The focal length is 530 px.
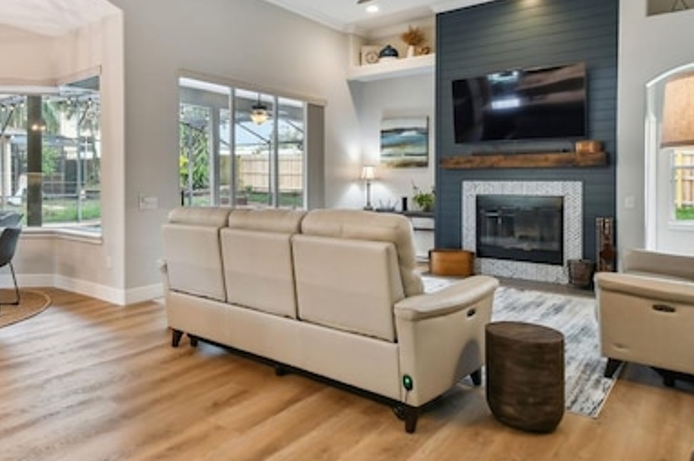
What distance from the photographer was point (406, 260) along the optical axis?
2.92 m

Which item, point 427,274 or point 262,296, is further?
point 427,274

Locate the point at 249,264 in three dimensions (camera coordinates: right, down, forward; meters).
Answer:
(-0.64, 0.21, 3.40)

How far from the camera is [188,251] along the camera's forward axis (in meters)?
3.78

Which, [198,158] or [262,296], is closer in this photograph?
[262,296]

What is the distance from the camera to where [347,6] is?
23.8 ft

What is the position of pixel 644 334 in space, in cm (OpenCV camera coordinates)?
(175, 60, 353)

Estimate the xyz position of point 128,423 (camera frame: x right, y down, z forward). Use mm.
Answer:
(-1158, 1008, 2754)

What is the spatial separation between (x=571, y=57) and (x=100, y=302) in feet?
19.7

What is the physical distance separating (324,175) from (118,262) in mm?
3740

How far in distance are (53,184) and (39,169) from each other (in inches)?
10.3

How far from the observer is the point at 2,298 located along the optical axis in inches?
210

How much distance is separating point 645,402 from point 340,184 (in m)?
5.73

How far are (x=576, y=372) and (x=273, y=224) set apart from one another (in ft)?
7.27

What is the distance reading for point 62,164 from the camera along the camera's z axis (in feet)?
19.8

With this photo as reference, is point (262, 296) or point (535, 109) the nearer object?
point (262, 296)

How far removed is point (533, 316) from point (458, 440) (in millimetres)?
2715

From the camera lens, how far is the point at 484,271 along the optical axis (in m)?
7.39

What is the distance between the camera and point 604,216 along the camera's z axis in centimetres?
645

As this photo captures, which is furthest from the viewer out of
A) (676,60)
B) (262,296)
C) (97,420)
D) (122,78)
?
(676,60)

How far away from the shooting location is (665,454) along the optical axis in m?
2.79

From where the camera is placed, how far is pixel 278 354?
11.1 ft

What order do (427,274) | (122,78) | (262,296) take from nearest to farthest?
1. (262,296)
2. (122,78)
3. (427,274)
